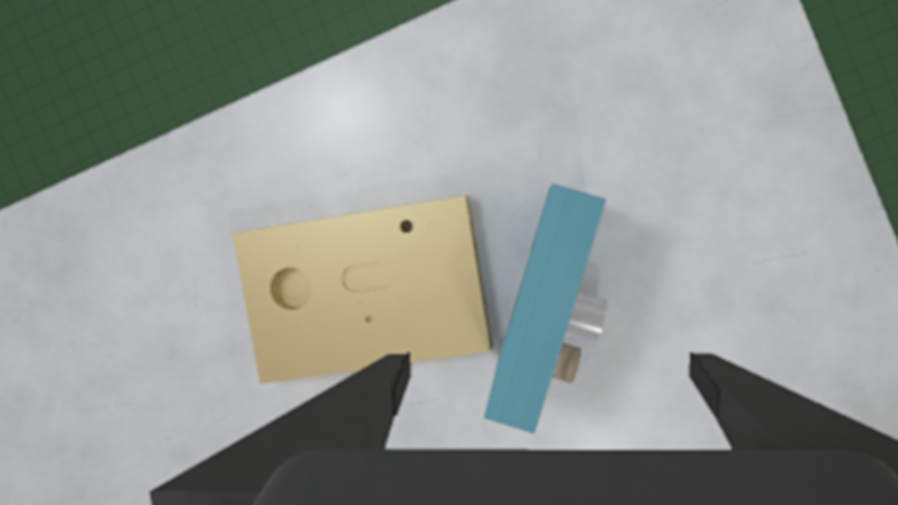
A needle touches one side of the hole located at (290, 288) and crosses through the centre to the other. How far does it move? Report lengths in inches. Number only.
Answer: 1.2
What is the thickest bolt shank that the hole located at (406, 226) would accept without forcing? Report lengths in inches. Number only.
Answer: 0.4
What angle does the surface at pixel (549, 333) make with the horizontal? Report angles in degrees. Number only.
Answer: 0
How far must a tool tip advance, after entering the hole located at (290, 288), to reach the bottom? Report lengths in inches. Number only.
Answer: 0.5
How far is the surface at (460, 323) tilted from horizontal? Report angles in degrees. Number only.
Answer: 0
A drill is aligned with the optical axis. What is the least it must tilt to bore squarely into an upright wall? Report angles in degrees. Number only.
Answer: 80
